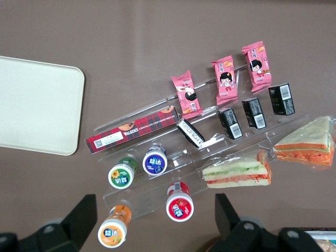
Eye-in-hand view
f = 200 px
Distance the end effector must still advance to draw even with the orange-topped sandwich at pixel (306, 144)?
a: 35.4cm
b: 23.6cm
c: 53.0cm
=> b: 23.6cm
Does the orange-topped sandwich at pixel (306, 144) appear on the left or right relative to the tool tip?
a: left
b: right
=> b: right
